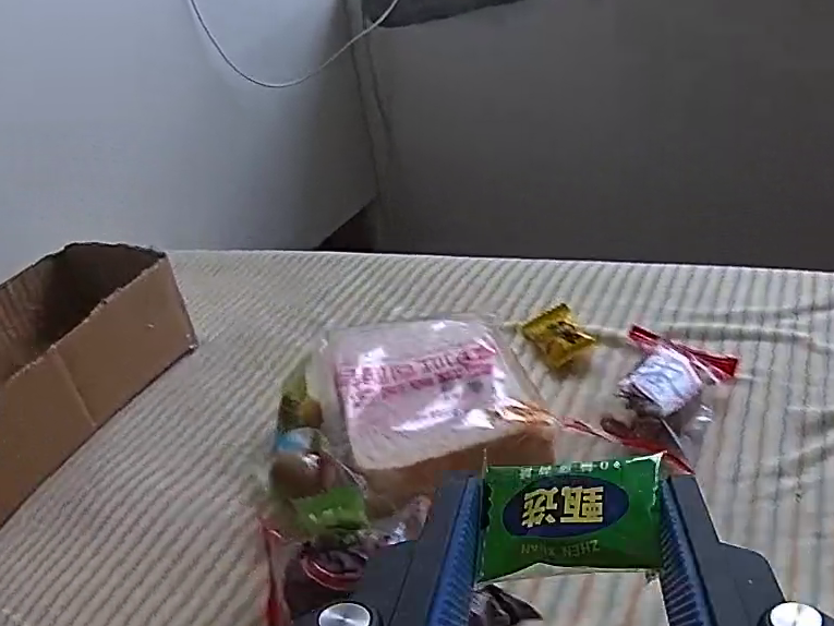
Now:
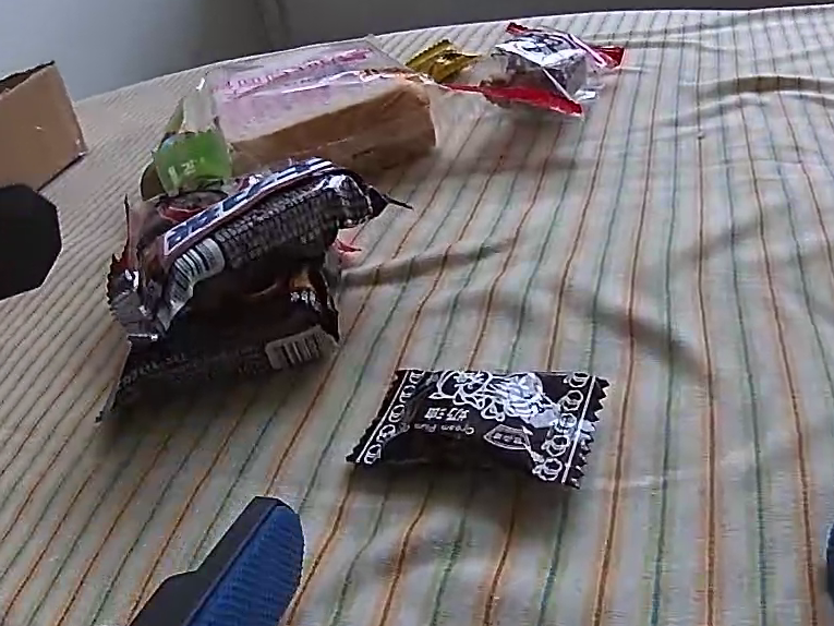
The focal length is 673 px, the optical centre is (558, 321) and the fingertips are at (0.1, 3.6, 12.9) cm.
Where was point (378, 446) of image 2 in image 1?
out of view
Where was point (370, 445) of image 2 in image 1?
out of view
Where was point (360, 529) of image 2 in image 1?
out of view
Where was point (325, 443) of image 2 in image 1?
out of view
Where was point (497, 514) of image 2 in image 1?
out of view
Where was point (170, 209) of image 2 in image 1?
[316, 568]
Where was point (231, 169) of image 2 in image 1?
[367, 510]
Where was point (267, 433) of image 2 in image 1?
out of view
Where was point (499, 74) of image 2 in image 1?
[619, 414]
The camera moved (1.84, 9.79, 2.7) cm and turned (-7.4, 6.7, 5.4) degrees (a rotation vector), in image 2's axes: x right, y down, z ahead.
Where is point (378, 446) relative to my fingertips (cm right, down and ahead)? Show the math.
In image 1: out of view, so can't triangulate
Depth by eye ≈ 13.8 cm
Right of the camera ≈ -3.8 cm
Down from the camera ≈ 2.7 cm
From the fingertips = (right, down, depth) - fingertips = (-3.8, 2.7, 13.8) - (0.1, 3.6, 12.9) = (-3.9, -0.9, 0.9) cm
Between the fingers? maybe
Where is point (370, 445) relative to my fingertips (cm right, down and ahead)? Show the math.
In image 1: out of view, so can't triangulate
Depth by eye ≈ 13.9 cm
Right of the camera ≈ -4.1 cm
Down from the camera ≈ 2.7 cm
From the fingertips = (right, down, depth) - fingertips = (-4.1, 2.7, 13.9) - (0.1, 3.6, 12.9) = (-4.2, -0.9, 1.0) cm
Between the fingers? maybe
